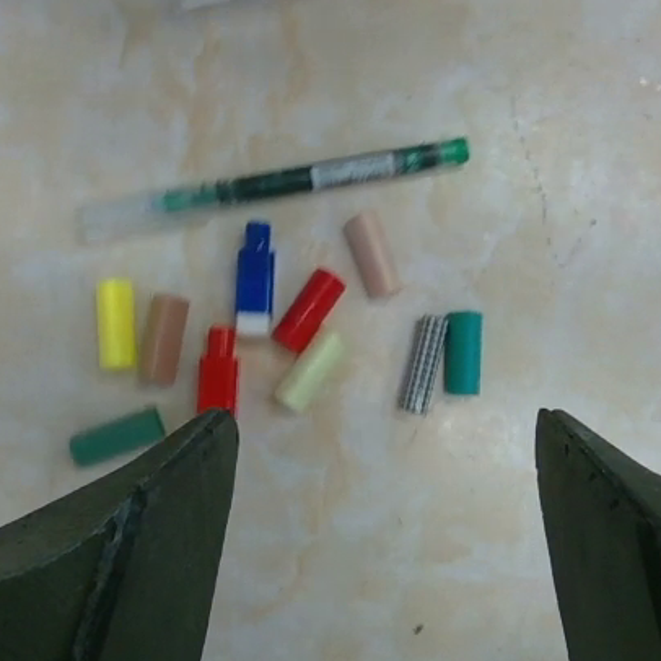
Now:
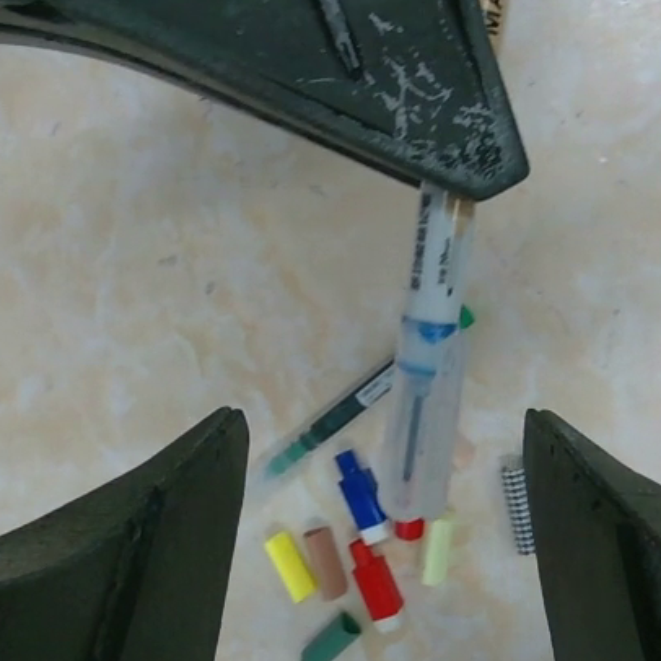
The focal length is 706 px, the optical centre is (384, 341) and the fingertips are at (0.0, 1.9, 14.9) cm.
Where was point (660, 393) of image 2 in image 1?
[598, 311]
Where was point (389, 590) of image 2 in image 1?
[227, 397]
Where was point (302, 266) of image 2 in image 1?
[309, 20]
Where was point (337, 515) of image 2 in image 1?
[207, 293]
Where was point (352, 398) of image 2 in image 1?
[303, 171]
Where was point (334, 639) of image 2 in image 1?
[131, 432]
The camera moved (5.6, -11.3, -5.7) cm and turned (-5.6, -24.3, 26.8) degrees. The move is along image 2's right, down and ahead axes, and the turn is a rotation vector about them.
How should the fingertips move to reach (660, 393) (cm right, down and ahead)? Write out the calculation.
In image 1: (598, 311)
Lens distortion: small
With the camera's turn undone = (598, 311) rotated by (5.6, 24.3, -26.8) degrees = (925, 24)
Shift in y = 24 − 393 = -369 px
Pixels from centre = 24 − 341 = -317 px
Depth = (focal length × move down − pixels from centre × move ahead) ÷ shift = (706 × (-11.3) − (-317) × (-5.7)) ÷ (-369) = (-7977.8 − 1806.9) ÷ (-369) = -9784.7 ÷ (-369) = 26.5 cm
Right of the camera = (x − centre x) × depth ÷ focal length = (660 − 384) × 26.5 ÷ 706 = 10.4 cm
Down from the camera = (y − centre y) × depth ÷ focal length = (393 − 341) × 26.5 ÷ 706 = 2.0 cm
Offset = (right, down, depth) − fingertips = (10.4, 2.0, 26.5) − (0.0, 1.9, 14.9) = (10.4, 0.1, 11.6) cm
Between the fingers? no
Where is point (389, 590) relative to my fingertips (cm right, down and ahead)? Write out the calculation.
In image 1: (227, 397)
Lens distortion: small
With the camera's turn undone = (227, 397) rotated by (5.6, 24.3, -26.8) degrees = (547, 324)
Shift in y = 324 − 590 = -266 px
Pixels from centre = 324 − 341 = -17 px
Depth = (focal length × move down − pixels from centre × move ahead) ÷ shift = (706 × (-11.3) − (-17) × (-5.7)) ÷ (-266) = (-7977.8 − 96.9) ÷ (-266) = -8074.7 ÷ (-266) = 30.4 cm
Right of the camera = (x − centre x) × depth ÷ focal length = (389 − 384) × 30.4 ÷ 706 = 0.2 cm
Down from the camera = (y − centre y) × depth ÷ focal length = (590 − 341) × 30.4 ÷ 706 = 10.7 cm
Offset = (right, down, depth) − fingertips = (0.2, 10.7, 30.4) − (0.0, 1.9, 14.9) = (0.2, 8.8, 15.5) cm
Between the fingers? no
